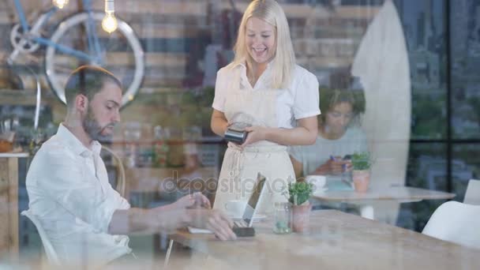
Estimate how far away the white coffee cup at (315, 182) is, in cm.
457.4
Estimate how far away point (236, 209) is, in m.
2.865
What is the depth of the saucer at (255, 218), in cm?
291.0
